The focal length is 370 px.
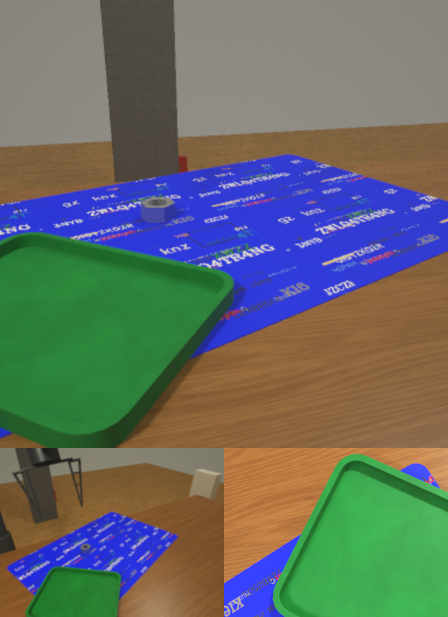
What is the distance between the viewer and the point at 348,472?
46.1cm

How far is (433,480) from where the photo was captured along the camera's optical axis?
0.436 m

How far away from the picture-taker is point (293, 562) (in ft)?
1.443

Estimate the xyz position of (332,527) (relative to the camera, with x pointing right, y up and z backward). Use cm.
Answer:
(-0.4, 0.5, -45.1)

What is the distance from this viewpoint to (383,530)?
0.435 m

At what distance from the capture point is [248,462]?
0.500m

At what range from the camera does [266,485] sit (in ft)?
1.600

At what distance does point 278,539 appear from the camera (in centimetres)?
46.9

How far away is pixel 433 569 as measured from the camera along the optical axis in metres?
0.412

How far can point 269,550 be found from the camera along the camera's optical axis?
18.48 inches
